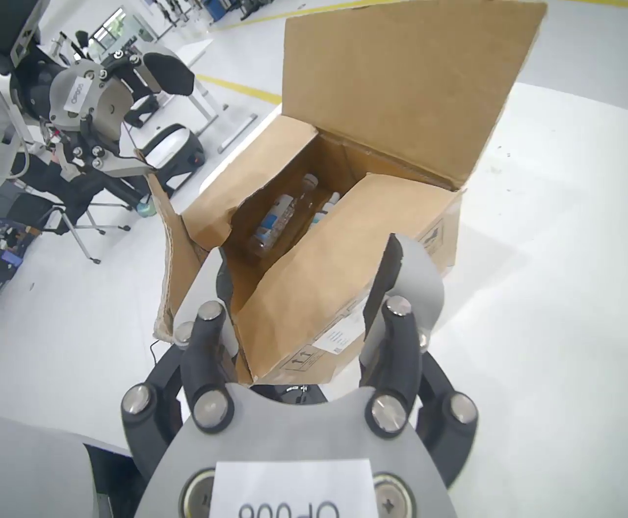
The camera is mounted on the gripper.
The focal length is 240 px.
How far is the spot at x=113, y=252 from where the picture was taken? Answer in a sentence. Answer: Measured from the camera, the spot at x=113, y=252 is 2.06 m away.
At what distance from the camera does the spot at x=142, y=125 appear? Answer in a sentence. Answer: The distance between the lens and the spot at x=142, y=125 is 3.42 m.
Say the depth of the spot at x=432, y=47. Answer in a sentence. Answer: The distance between the lens and the spot at x=432, y=47 is 0.17 m.
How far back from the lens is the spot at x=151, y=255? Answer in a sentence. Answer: The distance from the camera to the spot at x=151, y=255 is 1.79 m.
